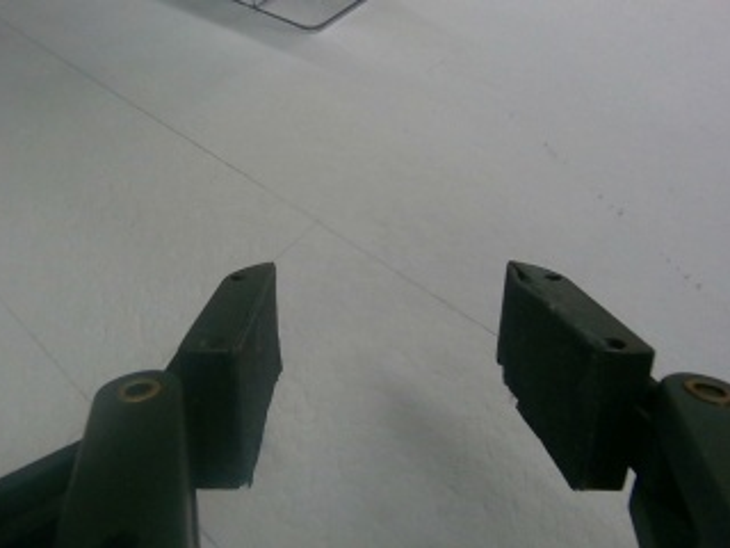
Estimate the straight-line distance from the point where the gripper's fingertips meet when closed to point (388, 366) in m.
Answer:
0.04

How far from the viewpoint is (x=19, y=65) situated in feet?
0.79

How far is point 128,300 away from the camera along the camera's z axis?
0.16m

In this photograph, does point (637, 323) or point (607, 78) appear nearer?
point (637, 323)

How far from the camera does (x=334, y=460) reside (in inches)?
5.14

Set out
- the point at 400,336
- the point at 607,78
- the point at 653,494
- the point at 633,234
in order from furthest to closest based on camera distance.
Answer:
the point at 607,78 > the point at 633,234 > the point at 400,336 > the point at 653,494

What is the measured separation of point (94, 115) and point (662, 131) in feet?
0.80

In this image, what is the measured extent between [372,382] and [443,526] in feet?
0.14

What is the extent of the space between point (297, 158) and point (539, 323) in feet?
0.45

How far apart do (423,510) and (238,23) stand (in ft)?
0.82

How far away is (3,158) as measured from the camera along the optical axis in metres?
0.20

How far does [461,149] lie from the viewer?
0.20 metres

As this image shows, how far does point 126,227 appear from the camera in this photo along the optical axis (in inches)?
7.02

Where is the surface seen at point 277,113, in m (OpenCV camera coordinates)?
(-0.038, -0.070, 0.215)

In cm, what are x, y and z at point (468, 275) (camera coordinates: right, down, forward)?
(3.4, 0.0, 16.4)

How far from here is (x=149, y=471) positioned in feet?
0.17

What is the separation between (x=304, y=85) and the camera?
227 mm

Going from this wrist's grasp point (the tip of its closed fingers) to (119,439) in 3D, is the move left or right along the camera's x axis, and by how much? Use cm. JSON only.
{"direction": "left", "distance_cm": 3.4}

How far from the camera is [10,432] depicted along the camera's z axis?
0.14m

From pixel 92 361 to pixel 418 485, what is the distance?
0.10 meters

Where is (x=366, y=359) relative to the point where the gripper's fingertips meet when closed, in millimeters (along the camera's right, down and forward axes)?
(-4, 19, 35)

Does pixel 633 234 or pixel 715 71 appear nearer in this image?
pixel 633 234

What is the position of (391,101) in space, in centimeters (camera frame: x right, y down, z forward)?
(1.1, -7.6, 21.8)

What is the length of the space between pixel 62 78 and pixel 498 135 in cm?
20.7

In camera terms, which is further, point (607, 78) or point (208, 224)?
point (607, 78)

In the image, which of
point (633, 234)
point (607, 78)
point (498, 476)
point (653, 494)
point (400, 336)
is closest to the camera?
point (653, 494)

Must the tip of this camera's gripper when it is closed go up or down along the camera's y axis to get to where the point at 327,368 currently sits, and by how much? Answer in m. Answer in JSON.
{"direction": "down", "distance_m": 0.021}
